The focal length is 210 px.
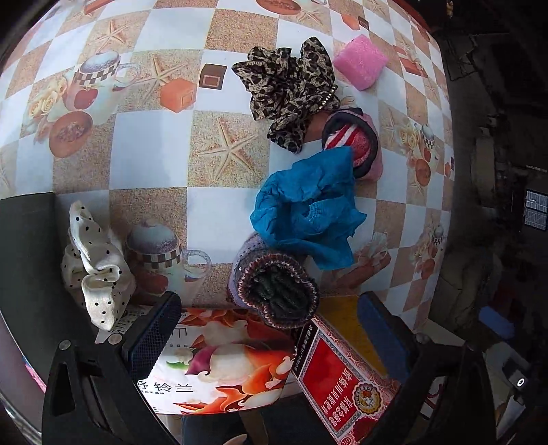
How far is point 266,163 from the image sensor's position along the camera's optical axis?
16.4cm

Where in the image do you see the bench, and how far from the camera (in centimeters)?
(147, 160), 13.2 centimeters

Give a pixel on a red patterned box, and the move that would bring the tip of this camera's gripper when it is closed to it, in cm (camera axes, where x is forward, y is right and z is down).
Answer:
(338,380), offset (-1.7, 4.9, 6.7)

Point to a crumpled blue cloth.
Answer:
(308, 212)

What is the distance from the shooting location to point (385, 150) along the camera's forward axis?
0.205 meters

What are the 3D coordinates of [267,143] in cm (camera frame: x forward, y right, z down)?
(16.1, -0.1, -7.3)

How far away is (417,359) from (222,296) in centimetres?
15.8

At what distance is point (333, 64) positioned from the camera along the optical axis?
0.159 meters

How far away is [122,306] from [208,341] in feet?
0.224

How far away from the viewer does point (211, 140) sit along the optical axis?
0.145 m

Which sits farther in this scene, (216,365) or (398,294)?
(398,294)

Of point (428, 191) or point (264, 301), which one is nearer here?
point (264, 301)

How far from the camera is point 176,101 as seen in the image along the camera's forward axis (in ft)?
0.418

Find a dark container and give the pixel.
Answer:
(27, 259)

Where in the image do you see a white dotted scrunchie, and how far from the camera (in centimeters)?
(96,267), 9.4 centimeters

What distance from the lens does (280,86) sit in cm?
12.5

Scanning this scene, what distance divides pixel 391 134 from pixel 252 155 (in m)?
0.178

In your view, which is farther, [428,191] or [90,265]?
[428,191]

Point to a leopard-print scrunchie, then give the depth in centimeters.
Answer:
(291, 92), 13.5 centimeters

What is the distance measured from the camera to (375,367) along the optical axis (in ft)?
0.320

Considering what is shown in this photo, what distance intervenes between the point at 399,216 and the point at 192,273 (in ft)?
0.822

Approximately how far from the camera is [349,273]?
0.224 metres

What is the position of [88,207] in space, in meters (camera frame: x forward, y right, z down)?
(0.121, -0.143, -0.021)
